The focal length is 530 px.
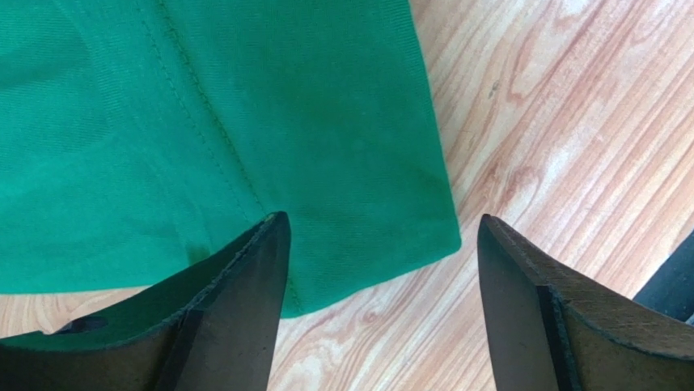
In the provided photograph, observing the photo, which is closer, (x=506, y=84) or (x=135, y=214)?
(x=506, y=84)

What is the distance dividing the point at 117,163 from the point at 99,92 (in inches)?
0.91

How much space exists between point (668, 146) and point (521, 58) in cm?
5.3

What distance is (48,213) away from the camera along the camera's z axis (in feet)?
0.593

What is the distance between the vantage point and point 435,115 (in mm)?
156

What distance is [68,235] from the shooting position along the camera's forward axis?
0.185m

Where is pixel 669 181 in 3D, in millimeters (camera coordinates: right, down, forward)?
(100, -4, 155)

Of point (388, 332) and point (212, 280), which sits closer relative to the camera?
point (212, 280)

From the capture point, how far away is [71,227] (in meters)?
0.184

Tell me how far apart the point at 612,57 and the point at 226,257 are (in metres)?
0.117

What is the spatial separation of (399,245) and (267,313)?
0.198 ft

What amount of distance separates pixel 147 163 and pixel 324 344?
0.296ft

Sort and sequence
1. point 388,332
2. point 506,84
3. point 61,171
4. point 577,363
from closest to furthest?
1. point 577,363
2. point 506,84
3. point 61,171
4. point 388,332

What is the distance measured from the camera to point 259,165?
165mm

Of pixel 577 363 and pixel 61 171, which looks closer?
pixel 577 363

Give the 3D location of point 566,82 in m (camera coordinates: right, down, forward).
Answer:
(0.064, -0.033, 0.147)

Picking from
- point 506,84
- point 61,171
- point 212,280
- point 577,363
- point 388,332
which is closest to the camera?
point 577,363

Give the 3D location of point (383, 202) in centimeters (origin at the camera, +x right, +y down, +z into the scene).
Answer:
(1.2, 0.2, 16.6)

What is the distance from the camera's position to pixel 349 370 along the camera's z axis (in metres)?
0.203

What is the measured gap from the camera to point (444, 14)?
0.143 m

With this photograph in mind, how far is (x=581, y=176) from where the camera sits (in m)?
0.158

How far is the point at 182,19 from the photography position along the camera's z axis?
14.7 cm

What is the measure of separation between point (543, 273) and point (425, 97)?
0.226ft
